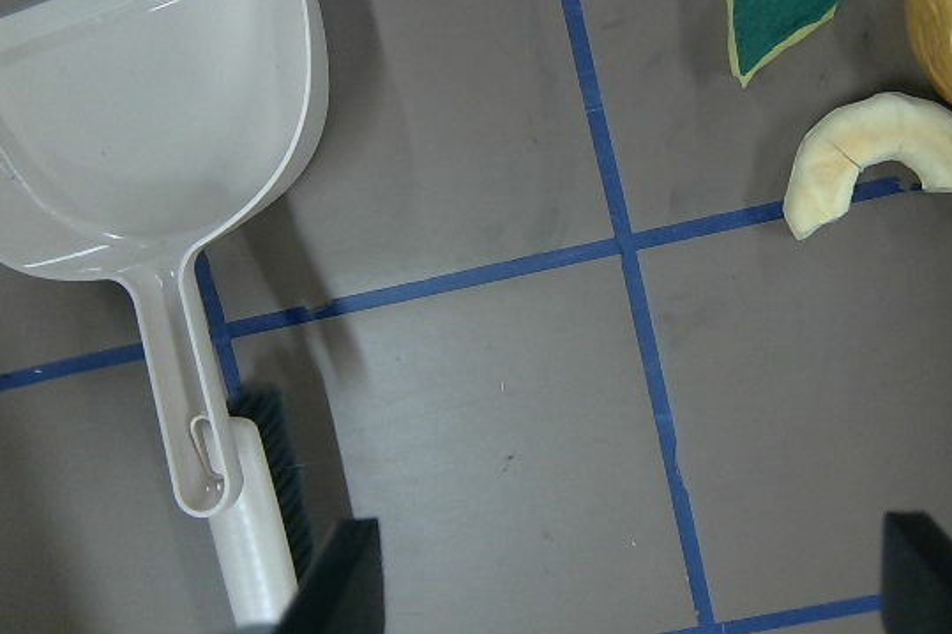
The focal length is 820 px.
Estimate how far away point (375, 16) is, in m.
0.454
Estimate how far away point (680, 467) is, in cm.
47.5
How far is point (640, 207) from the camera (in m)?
0.458
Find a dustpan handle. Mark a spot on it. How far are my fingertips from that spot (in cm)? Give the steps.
Where the fingertips would meet: at (629, 536), depth ≈ 16.0 cm
Dustpan handle: at (186, 384), depth ≈ 40.8 cm
Forward = object depth − fingertip depth = 40.8 − 16.0 = 24.8 cm
Right of the fingertips ≈ -20.2 cm
Down from the fingertips ≈ 1.3 cm
Straight-line distance = √(forward² + right² + down²) = √(24.8² + (-20.2)² + 1.3²) = 32.0 cm
